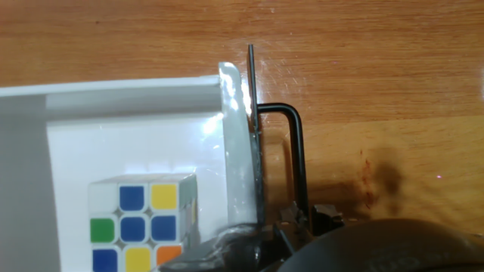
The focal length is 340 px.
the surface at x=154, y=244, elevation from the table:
15.6 cm
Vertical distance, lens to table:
36.7 cm
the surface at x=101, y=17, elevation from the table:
0.0 cm
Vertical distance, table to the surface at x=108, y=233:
15.7 cm
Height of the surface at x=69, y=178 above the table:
9.5 cm
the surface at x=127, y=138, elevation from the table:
9.2 cm
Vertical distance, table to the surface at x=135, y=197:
15.6 cm
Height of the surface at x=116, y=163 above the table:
9.3 cm
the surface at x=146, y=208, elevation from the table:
15.6 cm
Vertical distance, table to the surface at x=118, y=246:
15.7 cm
